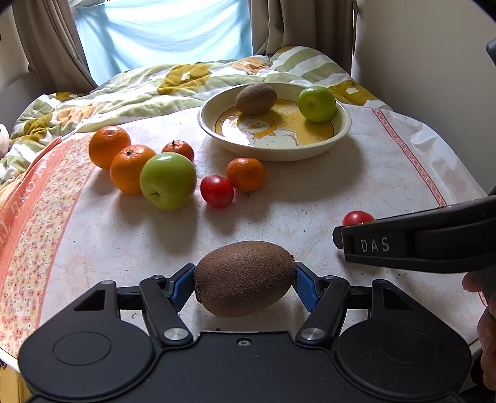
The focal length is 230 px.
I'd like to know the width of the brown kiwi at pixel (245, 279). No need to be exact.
~4 centimeters
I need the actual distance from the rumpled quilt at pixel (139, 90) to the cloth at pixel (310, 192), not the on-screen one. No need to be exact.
~103 centimeters
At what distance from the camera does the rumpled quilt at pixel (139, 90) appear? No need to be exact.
~89 centimeters
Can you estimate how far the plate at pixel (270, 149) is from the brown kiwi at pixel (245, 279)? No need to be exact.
~14 centimeters
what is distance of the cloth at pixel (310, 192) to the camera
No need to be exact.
~23 centimeters
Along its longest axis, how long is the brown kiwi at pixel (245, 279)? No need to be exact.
~6 centimeters
